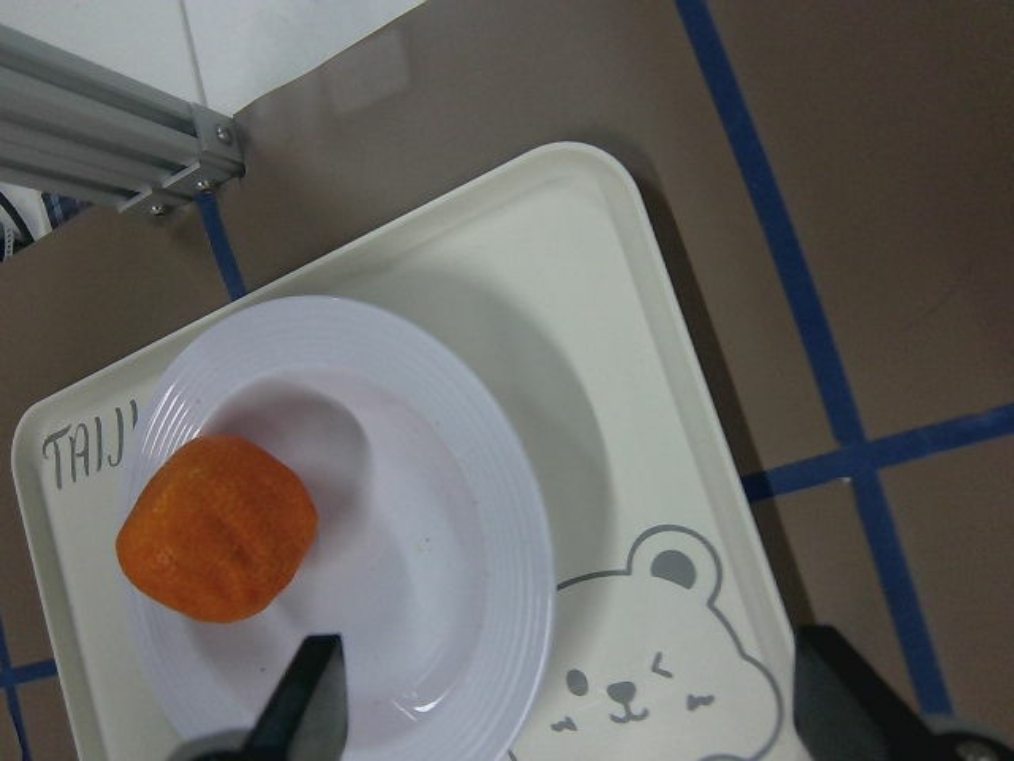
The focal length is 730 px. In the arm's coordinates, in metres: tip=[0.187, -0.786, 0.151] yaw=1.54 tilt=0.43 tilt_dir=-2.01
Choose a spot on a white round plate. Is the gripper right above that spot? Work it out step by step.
White round plate: pixel (428, 566)
Spot straight below the gripper: (678, 552)
Gap right in the image ≈ -0.110 m
Gap up in the image ≈ -0.011 m
Image right, in the arm's axes = (cos(yaw), sin(yaw)) = (cos(1.54), sin(1.54)) = (0.031, 1.000)
Image up, in the arm's axes = (-sin(yaw), cos(yaw)) = (-1.000, 0.031)
Move = gap right · image right + gap up · image up = -0.110 · (0.031, 1.000) + (-0.011) · (-1.000, 0.031) = (0.008, -0.110) m
Goal = tip + move = (0.187, -0.786) + (0.008, -0.110) = (0.195, -0.896) m
Distance to move = √(0.008² + (-0.110)²) = 0.110 m
Lined up (within 0.02 m)? 0.110 ≥ 0.02, so no
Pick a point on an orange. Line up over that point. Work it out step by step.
Orange: pixel (219, 530)
Spot straight below the gripper: (678, 552)
Gap right in the image ≈ -0.162 m
Gap up in the image ≈ 0.011 m
Image right, in the arm's axes = (cos(yaw), sin(yaw)) = (cos(1.54), sin(1.54)) = (0.031, 1.000)
Image up, in the arm's axes = (-sin(yaw), cos(yaw)) = (-1.000, 0.031)
Move = gap right · image right + gap up · image up = -0.162 · (0.031, 1.000) + 0.011 · (-1.000, 0.031) = (-0.016, -0.162) m
Goal = tip + move = (0.187, -0.786) + (-0.016, -0.162) = (0.171, -0.948) m
Distance to move = √((-0.016)² + (-0.162)²) = 0.163 m
Already lined up (within 0.02 m)? 0.163 ≥ 0.02, so no
